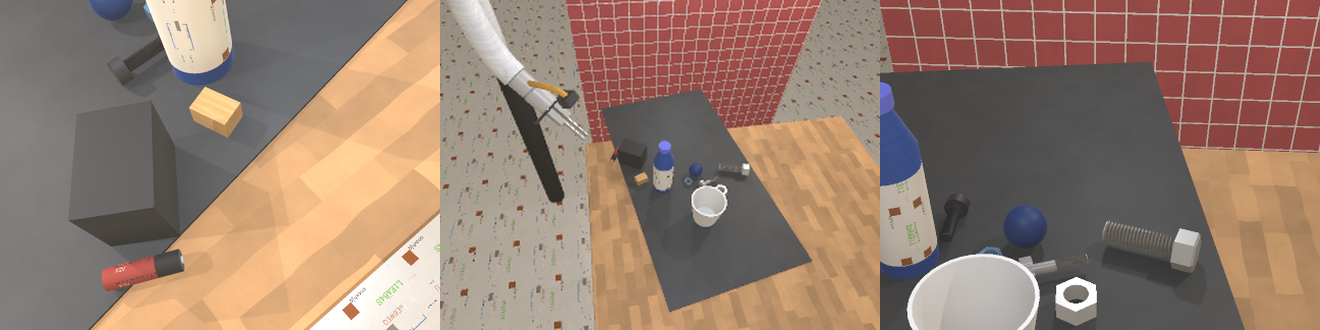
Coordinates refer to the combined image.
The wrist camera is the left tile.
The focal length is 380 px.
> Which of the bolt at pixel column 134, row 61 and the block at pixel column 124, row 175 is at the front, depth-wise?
block
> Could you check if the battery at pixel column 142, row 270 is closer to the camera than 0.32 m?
Yes
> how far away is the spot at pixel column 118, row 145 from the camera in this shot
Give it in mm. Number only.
222
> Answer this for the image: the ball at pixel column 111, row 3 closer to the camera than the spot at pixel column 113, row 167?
No
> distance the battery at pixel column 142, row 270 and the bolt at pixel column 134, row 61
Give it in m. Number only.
0.17
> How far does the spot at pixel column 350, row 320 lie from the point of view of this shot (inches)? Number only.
37
